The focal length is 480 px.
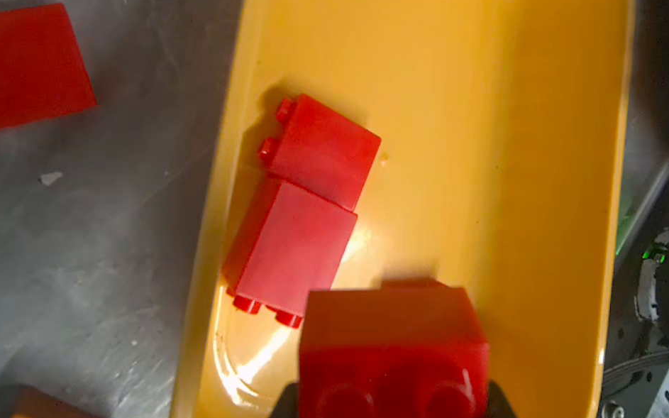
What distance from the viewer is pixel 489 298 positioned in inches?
9.37

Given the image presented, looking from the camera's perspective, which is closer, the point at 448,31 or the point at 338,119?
the point at 338,119

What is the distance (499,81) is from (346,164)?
0.10m

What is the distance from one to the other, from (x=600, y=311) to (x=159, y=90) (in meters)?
0.19

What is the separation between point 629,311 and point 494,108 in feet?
0.46

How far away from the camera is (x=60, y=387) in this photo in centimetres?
18.0

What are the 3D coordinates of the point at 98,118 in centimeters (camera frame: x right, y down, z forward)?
(-8.0, -3.1, 17.4)

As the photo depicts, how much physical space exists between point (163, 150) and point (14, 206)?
0.05m

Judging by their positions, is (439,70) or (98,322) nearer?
(98,322)

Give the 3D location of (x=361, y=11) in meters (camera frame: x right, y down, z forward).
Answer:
(0.012, -0.083, 0.204)

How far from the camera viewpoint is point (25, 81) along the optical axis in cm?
15.5

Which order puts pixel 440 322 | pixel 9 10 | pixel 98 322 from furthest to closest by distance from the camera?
1. pixel 98 322
2. pixel 9 10
3. pixel 440 322

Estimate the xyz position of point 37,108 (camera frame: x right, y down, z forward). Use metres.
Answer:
(-0.090, -0.030, 0.158)

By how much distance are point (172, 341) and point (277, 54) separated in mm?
108

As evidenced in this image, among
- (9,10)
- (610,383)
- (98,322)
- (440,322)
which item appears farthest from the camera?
(610,383)

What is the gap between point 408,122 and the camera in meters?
0.22

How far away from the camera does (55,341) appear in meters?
0.18

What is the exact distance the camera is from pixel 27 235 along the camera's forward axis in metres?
0.17

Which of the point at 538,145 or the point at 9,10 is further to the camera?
the point at 538,145

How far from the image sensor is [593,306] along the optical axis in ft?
0.62

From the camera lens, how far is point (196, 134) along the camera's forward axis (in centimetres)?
18.6

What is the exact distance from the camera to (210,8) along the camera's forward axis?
0.600 ft

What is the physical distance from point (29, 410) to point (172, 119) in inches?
3.71
